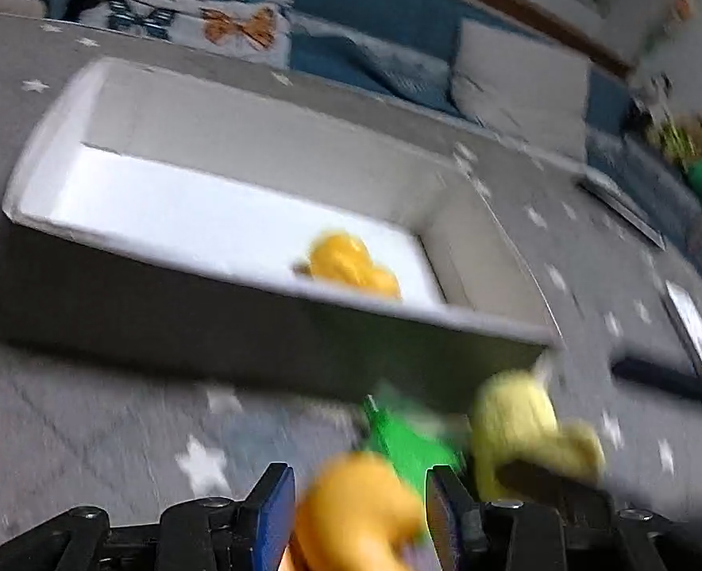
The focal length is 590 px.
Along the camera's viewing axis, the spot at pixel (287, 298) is 24 centimetres out.
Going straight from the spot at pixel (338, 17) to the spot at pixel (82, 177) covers 173 centimetres.
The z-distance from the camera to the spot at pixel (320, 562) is 19 centimetres.
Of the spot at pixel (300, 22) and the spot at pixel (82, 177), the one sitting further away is the spot at pixel (300, 22).
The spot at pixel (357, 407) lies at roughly 30 centimetres from the camera.
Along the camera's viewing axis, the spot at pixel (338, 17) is 185 centimetres out.
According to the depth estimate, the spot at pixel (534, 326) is 32 centimetres from the camera.
